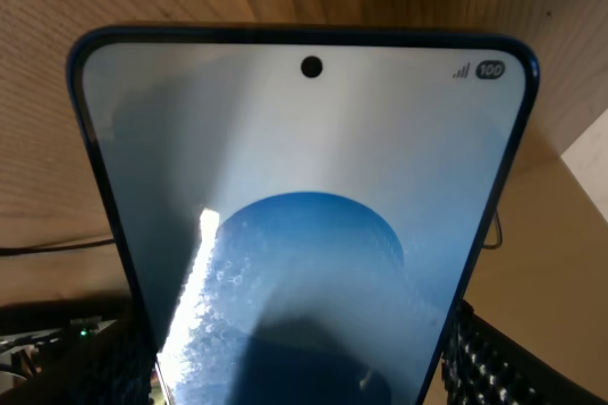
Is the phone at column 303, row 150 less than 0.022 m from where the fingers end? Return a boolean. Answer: false
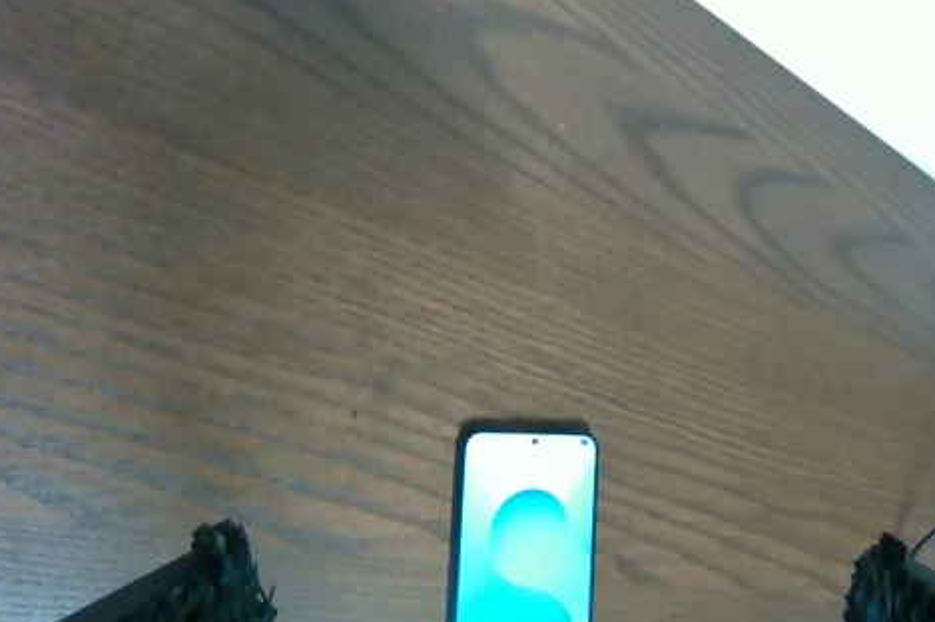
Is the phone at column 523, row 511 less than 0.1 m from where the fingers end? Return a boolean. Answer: false
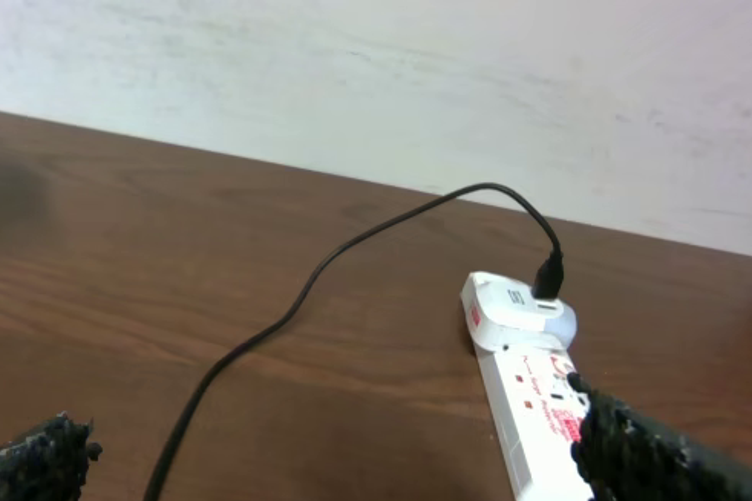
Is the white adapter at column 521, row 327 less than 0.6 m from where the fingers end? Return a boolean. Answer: true
